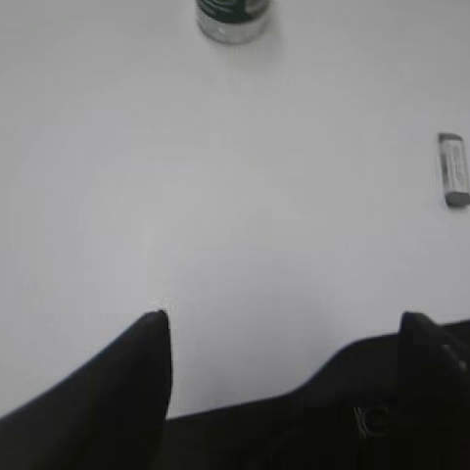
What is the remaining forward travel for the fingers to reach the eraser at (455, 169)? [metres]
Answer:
0.25 m
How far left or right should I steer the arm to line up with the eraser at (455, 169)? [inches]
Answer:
5 in to the right
